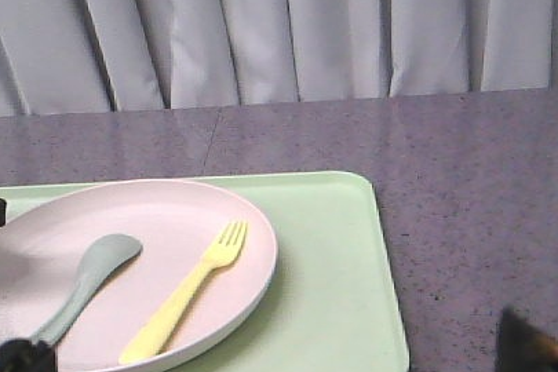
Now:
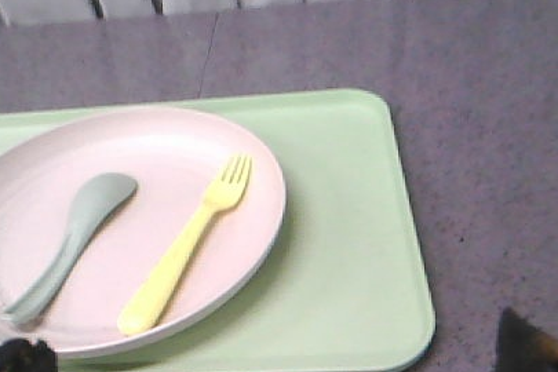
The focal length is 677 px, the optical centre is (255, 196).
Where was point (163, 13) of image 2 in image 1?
[171, 107]
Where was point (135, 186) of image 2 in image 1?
[140, 247]
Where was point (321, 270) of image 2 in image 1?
[308, 320]
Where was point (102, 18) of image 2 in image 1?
[116, 110]
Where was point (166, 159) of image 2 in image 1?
[169, 224]
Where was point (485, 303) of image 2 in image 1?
[456, 351]
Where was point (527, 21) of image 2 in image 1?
[498, 121]
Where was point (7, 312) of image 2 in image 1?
hidden
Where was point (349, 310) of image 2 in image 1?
[332, 354]
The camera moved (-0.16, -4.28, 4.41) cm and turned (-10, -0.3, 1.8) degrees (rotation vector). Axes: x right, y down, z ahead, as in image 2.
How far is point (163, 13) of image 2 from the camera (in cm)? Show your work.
In image 1: (171, 107)
Lens distortion: small
Corrected for the turn = (171, 107) rotated by (10, 0.3, -1.8) degrees = (167, -14)
Parallax in y = -14 − 13 = -27 px
Pixels from centre = -14 − 196 = -210 px
Depth = (focal length × move down − pixels from centre × move ahead) ÷ parallax = (677 × (-4.28) − (-210) × 4.41) ÷ (-27) = (-2897.56 − (-926.1)) ÷ (-27) = -1971.46 ÷ (-27) = 73.0 cm
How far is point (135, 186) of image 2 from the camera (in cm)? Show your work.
In image 1: (140, 247)
Lens distortion: small
Corrected for the turn = (140, 247) rotated by (10, 0.3, -1.8) degrees = (143, 132)
Parallax in y = 132 − 186 = -54 px
Pixels from centre = 132 − 196 = -64 px
Depth = (focal length × move down − pixels from centre × move ahead) ÷ parallax = (677 × (-4.28) − (-64) × 4.41) ÷ (-54) = (-2897.56 − (-282.24)) ÷ (-54) = -2615.32 ÷ (-54) = 48.4 cm
